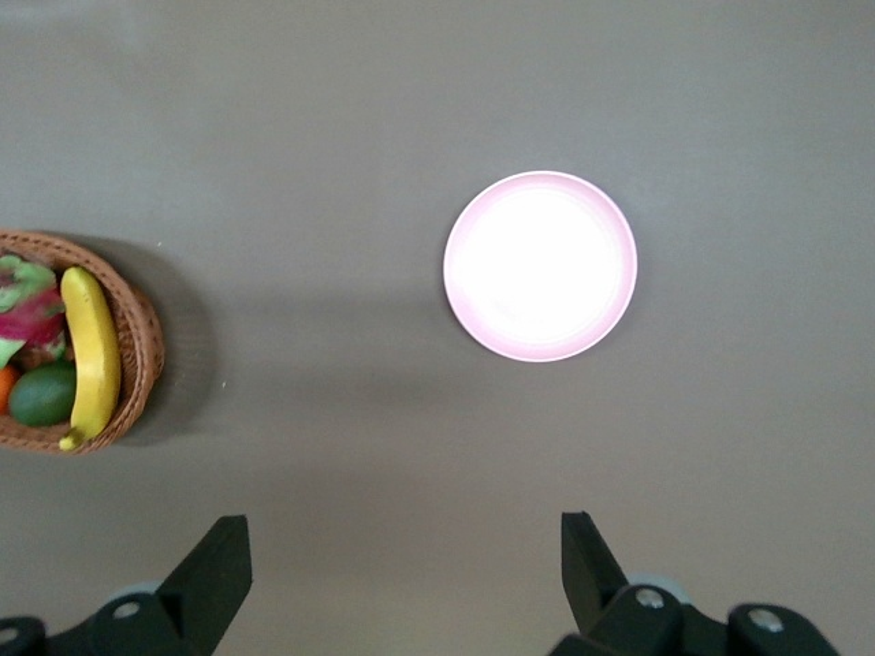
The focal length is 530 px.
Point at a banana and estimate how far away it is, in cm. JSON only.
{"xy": [89, 320], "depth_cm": 57.0}
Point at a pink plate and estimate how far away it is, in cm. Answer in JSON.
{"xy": [539, 258], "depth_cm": 55.9}
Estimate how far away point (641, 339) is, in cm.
56.9
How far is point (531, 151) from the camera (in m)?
0.548
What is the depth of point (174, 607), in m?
0.112
